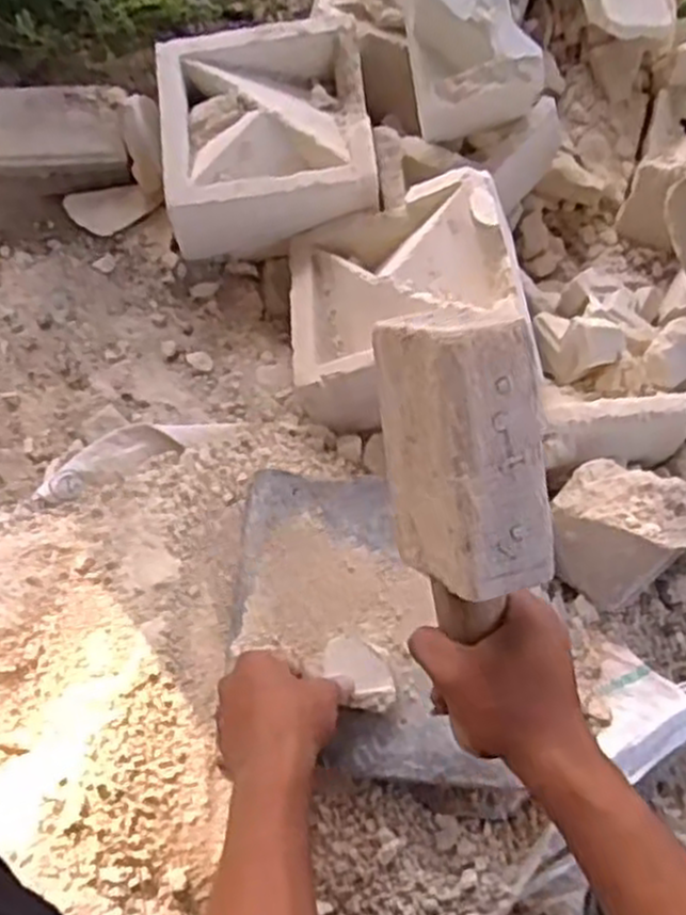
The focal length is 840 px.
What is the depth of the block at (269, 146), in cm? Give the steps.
Endpoints: (266, 23), (266, 256)
Physical size ≈ 23.1 cm
Size in the image = 256 - 23 = 233 px
Depth = focal length × physical size / size in the image = 840 × 23.1 / 233 = 83.3 cm
